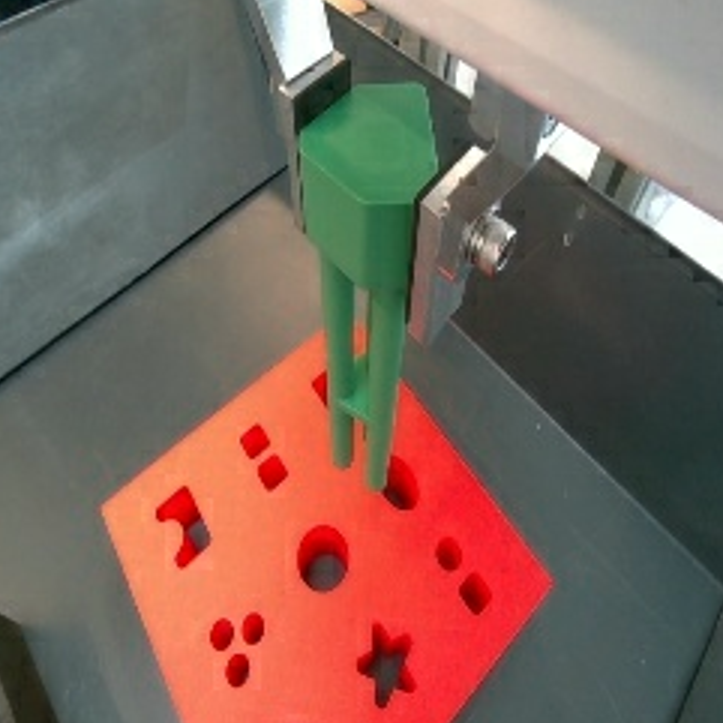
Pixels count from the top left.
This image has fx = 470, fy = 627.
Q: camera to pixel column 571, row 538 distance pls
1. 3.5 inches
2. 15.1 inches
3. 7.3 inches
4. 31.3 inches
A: 2.
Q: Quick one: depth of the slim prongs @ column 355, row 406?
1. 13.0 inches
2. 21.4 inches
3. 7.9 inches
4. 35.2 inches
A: 3.
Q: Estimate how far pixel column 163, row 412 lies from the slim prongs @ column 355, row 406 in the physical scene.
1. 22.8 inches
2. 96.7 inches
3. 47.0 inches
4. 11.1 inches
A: 4.
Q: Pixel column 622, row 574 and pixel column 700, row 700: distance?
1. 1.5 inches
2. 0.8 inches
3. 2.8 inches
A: 3.
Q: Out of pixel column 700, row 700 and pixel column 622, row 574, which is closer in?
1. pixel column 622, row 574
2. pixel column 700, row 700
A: 2.
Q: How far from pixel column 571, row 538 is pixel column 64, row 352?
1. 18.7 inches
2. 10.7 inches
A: 1.
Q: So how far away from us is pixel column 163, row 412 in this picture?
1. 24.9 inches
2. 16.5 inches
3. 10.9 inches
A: 2.
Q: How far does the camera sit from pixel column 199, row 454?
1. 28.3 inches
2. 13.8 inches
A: 2.
